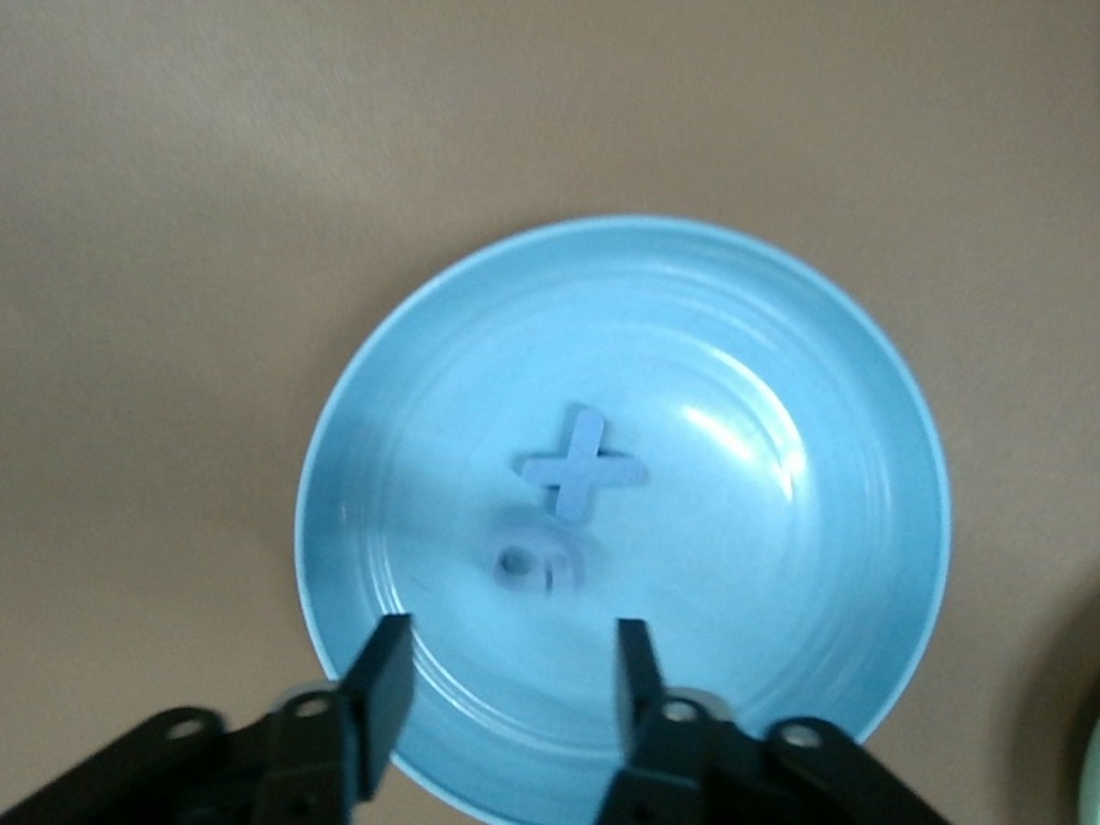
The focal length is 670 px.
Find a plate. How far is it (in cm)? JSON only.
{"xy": [774, 568], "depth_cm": 22.0}
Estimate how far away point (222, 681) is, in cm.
23.0
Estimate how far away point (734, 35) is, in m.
0.202
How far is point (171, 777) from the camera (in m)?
0.101
